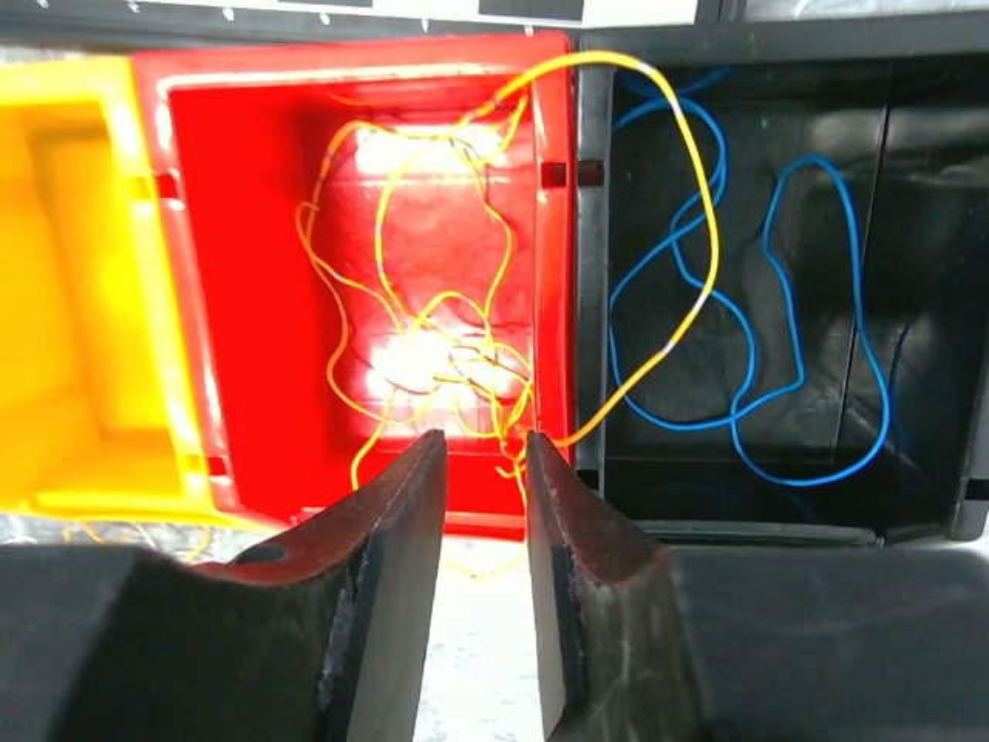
Q: Pushing the black bin at <924, 176> rightward: does that bring it nearer the image centre?
A: no
Q: Does the yellow bin at <98, 413> appear somewhere other than left of the photo's centre?
A: no
